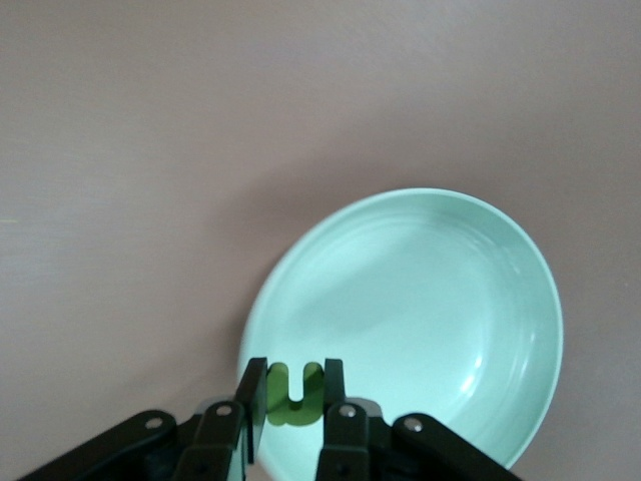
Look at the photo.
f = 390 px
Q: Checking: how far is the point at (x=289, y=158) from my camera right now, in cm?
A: 22.0
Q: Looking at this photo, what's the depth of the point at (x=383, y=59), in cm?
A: 22.6
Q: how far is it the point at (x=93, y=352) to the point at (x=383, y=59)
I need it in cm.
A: 23.1
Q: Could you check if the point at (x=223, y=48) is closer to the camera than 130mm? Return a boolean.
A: false
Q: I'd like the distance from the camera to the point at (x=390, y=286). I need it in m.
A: 0.235
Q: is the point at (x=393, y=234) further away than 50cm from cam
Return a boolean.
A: false
